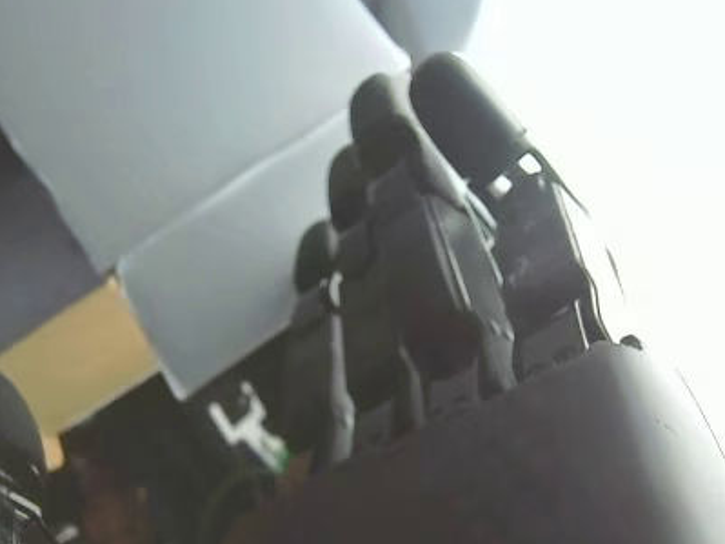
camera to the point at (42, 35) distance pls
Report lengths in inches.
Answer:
9.5
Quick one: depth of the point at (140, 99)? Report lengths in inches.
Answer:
9.2
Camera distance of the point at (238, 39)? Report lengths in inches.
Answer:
9.4
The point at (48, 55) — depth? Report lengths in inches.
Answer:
9.4
